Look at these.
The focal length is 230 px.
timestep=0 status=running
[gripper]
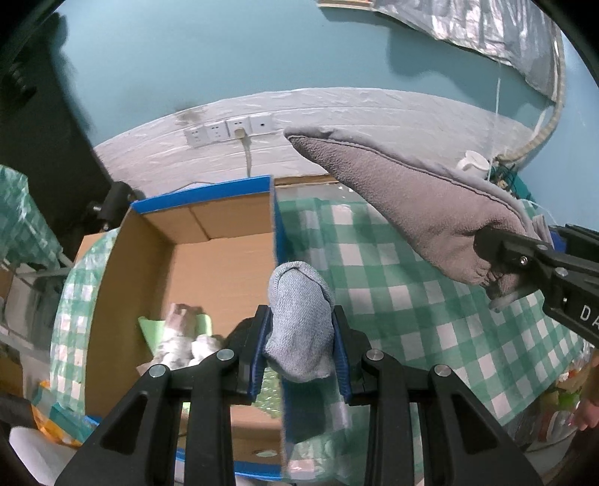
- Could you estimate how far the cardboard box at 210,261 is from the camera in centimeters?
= 33.9
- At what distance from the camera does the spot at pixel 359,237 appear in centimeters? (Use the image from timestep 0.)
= 33.2
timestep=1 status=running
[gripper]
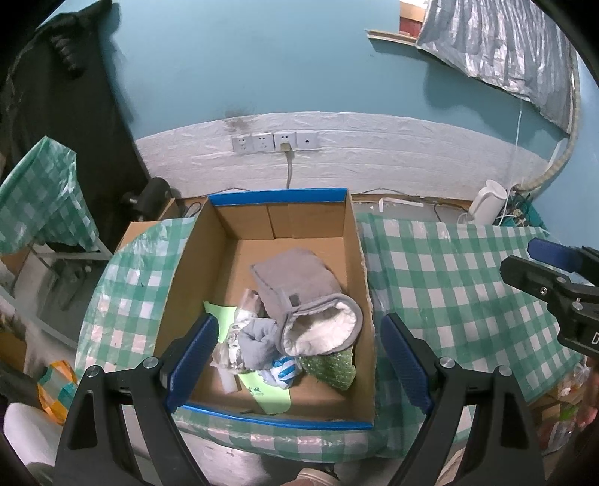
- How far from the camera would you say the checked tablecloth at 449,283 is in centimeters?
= 34.2
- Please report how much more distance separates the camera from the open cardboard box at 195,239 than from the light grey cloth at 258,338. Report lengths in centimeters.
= 6.9
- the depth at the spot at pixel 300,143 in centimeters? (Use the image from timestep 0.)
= 13.4
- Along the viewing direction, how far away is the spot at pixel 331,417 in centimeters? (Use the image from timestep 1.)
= 23.7
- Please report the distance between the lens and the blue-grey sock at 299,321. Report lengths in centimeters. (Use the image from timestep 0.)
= 9.3
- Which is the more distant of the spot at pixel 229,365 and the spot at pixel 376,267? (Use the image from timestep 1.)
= spot at pixel 376,267
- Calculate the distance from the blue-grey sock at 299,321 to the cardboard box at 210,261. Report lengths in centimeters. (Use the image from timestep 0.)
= 28.2
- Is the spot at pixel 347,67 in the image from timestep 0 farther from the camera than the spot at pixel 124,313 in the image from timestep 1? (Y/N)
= Y
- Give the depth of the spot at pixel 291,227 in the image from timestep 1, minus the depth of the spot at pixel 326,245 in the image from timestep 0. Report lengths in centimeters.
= 7.3
